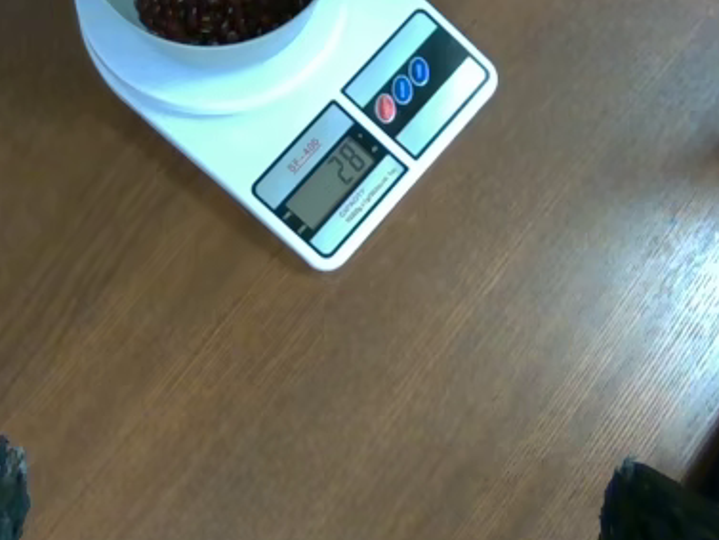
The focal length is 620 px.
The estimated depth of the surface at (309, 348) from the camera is 33.3 centimeters.
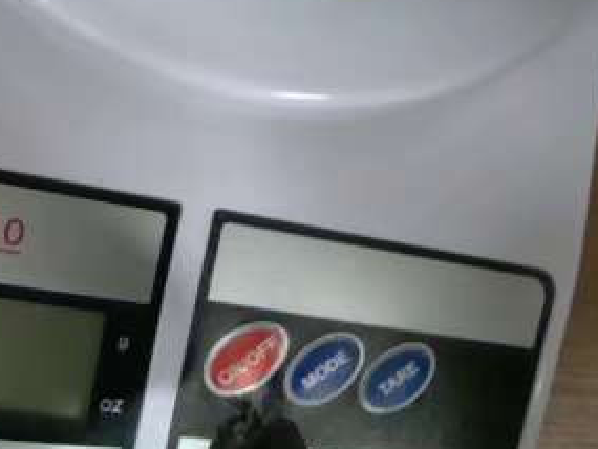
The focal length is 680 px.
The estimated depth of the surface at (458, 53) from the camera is 11.7 centimeters.
